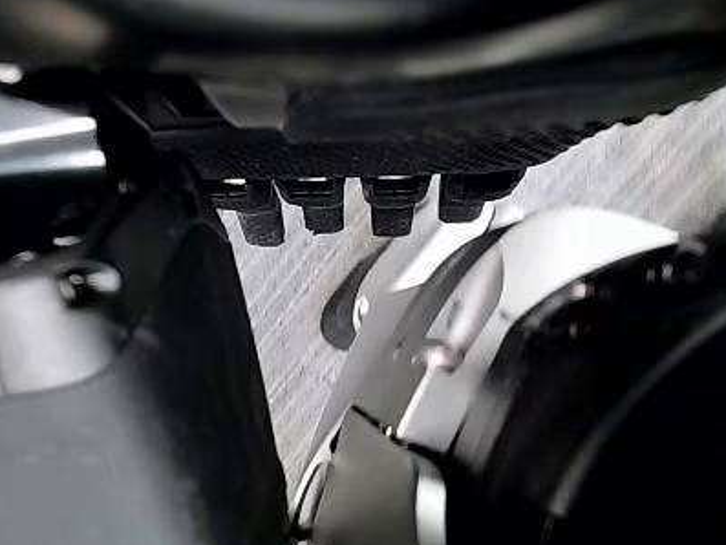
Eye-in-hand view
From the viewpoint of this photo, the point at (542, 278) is ten centimetres away.
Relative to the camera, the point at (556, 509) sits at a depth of six centimetres.
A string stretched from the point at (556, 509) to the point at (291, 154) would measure six centimetres.
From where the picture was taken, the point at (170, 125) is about seven centimetres away.
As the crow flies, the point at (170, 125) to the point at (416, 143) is three centimetres.
